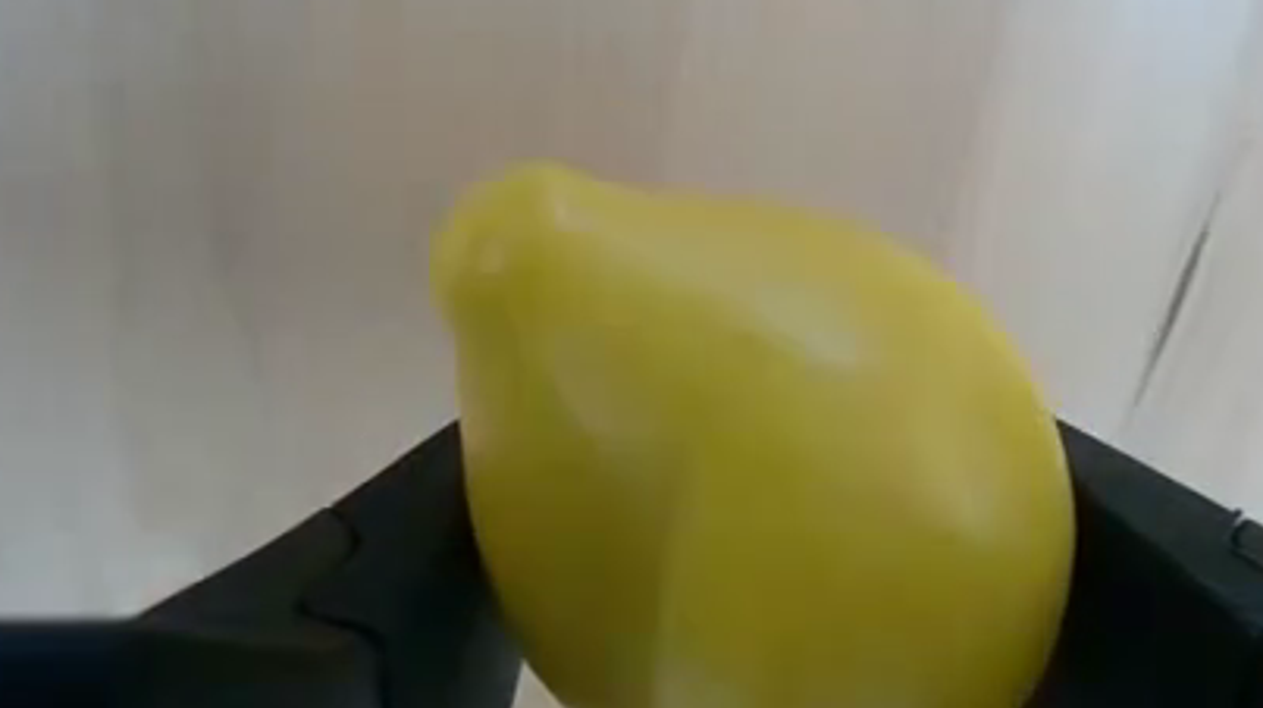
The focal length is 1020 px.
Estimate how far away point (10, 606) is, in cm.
12.1
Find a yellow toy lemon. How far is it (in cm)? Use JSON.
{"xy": [769, 493], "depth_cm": 7.3}
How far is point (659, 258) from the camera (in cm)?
7.7
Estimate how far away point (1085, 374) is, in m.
0.18
